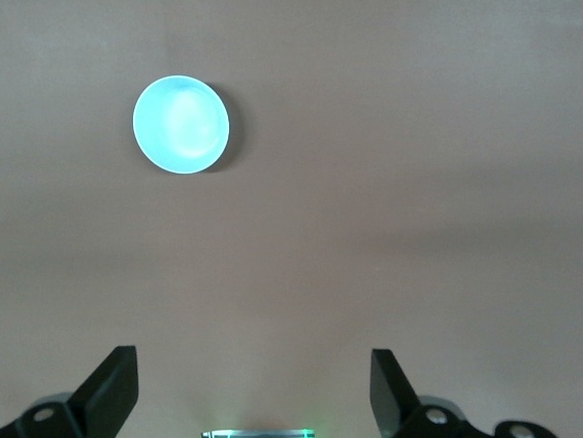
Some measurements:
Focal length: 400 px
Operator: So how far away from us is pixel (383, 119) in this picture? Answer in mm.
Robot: About 532 mm.
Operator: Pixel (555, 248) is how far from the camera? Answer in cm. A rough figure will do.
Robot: About 59 cm.
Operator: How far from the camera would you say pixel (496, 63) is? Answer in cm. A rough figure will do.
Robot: About 51 cm.
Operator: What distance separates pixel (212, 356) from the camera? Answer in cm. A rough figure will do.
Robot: About 65 cm.
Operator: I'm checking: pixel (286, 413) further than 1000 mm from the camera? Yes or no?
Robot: No.
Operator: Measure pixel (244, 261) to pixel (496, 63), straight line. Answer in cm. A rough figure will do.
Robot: About 43 cm.
